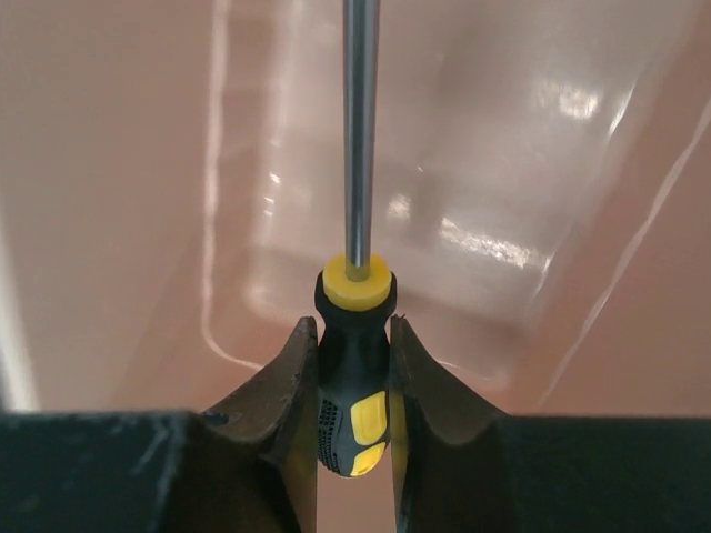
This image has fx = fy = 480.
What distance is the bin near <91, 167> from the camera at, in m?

Around 0.153m.

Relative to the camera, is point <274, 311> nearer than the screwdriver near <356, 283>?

No.

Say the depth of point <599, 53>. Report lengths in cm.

Around 19.9cm.

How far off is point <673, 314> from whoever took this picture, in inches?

Around 6.3in.

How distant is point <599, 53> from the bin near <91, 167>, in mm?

Around 201mm.

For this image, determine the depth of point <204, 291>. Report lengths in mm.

Around 255mm.

